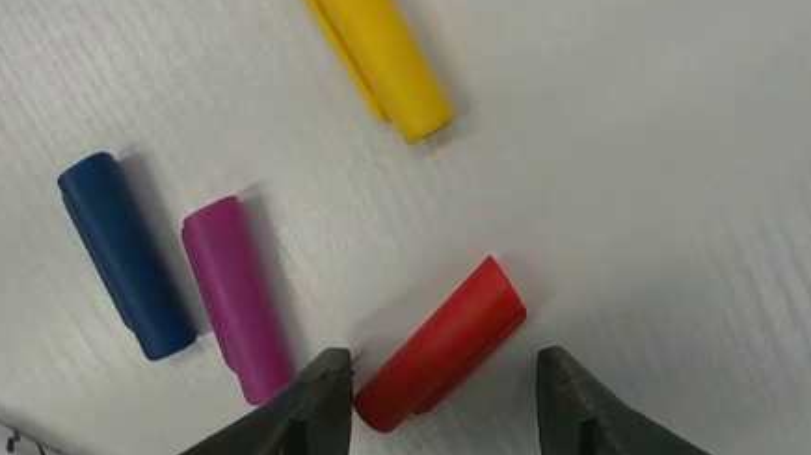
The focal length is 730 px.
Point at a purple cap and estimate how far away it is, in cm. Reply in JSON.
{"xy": [237, 298], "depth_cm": 14.3}
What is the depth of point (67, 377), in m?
0.159
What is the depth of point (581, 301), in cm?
14.7
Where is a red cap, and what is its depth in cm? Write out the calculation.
Pixel: (438, 344)
Edge pixels: (372, 426), (510, 284)
Span in the image = √((510 - 372)² + (426 - 284)²) = 198 px
True span ≈ 4.1 cm
Distance = focal length · true span / span in the image = 730 · 4.1 / 198 = 15.1 cm
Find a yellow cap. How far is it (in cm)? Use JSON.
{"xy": [372, 23], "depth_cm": 12.9}
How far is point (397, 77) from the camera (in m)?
0.131
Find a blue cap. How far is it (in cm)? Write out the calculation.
Pixel: (125, 255)
Edge pixels: (80, 160), (170, 354)
Span in the image = √((170 - 80)² + (354 - 160)²) = 214 px
True span ≈ 4.1 cm
Distance = focal length · true span / span in the image = 730 · 4.1 / 214 = 14.0 cm
